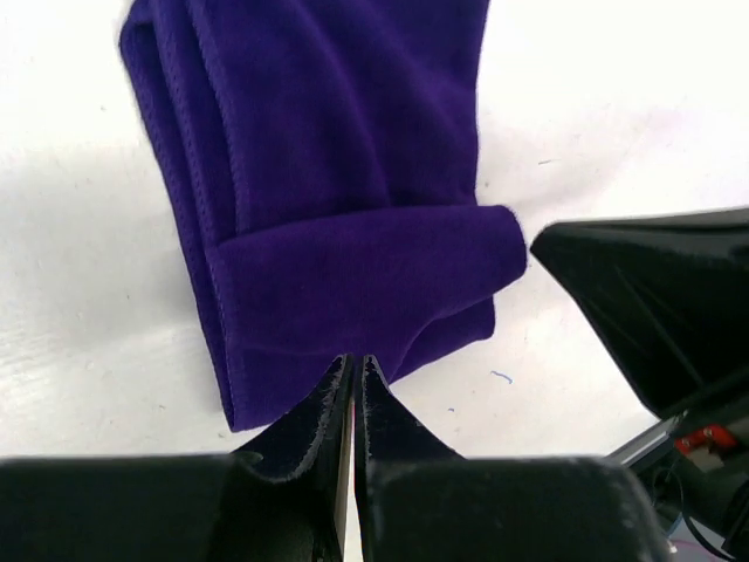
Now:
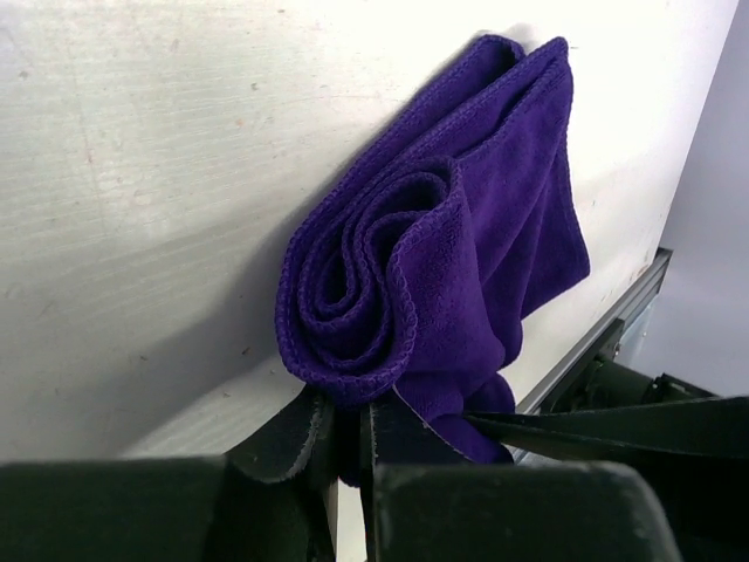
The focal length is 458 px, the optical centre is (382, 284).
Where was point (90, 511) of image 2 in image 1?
on the gripper
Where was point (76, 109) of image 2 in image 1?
[121, 275]
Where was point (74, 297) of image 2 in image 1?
[120, 370]
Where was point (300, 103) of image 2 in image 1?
hidden
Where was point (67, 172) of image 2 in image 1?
[116, 306]
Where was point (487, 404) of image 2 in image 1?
hidden
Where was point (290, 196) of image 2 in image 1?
hidden
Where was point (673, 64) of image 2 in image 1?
[721, 144]
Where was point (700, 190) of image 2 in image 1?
out of view
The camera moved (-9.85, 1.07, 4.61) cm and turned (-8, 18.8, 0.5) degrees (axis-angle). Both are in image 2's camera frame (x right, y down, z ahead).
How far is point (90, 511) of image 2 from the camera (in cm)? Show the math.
Same point in image 1: it moves with the camera, so can't triangulate
Depth ≈ 3.1 cm
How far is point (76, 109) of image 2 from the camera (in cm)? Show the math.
Same point in image 1: (121, 275)
Lens distortion: small
Corrected for the turn = (121, 275) rotated by (8, -18.8, -0.5) degrees = (-143, 201)
Shift in x = -143 - 76 = -219 px
Pixels from centre = -143 - 382 = -525 px
Depth = (focal length * move right - pixels from centre * move ahead) / shift = (458 * (-9.85) - (-525) * 4.61) / (-219) = (-4511.3 - (-2420.25)) / (-219) = -2091.05 / (-219) = 9.5 cm
